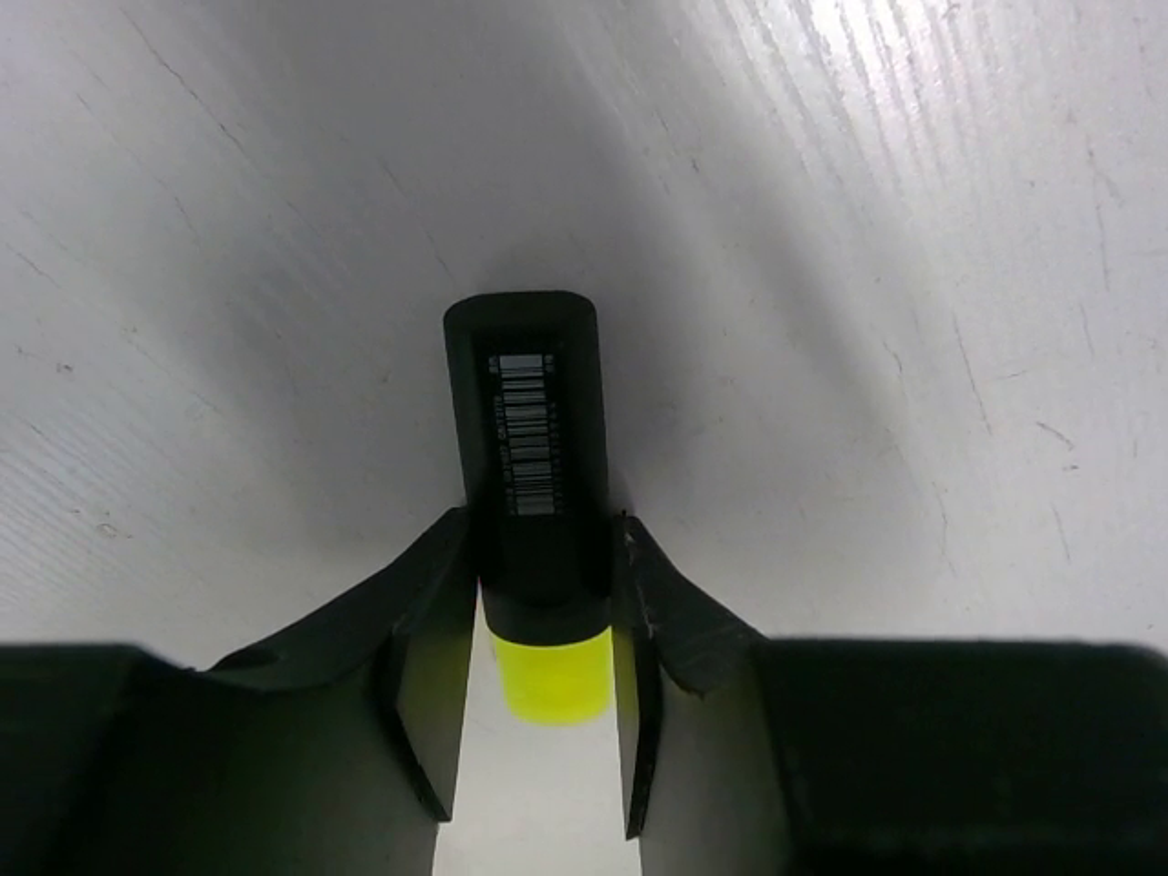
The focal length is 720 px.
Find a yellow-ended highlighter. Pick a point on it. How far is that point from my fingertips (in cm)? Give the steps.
Where the fingertips would meet: at (544, 525), depth ~ 14.9 cm
Yellow-ended highlighter: at (521, 347), depth ~ 11.0 cm
Forward = object depth - fingertip depth = 11.0 - 14.9 = -3.9 cm
Right of the fingertips ~ -0.2 cm
Down from the fingertips ~ -3.2 cm
Distance = sqrt(forward**2 + right**2 + down**2) = sqrt((-3.9)**2 + (-0.2)**2 + (-3.2)**2) = 5.0 cm
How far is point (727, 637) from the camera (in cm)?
8.1
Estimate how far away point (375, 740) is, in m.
0.084
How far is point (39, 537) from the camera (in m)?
0.156
